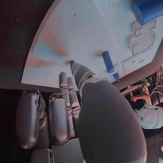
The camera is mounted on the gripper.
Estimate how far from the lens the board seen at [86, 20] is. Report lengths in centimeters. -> The depth is 9.9 cm.
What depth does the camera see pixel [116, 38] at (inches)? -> It's 5.4 in away.
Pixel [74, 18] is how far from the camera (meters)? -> 0.092 m or so.
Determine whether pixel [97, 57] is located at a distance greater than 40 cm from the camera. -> No.
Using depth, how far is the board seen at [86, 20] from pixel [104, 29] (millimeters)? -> roughly 38 mm
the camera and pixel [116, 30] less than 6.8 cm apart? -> No.
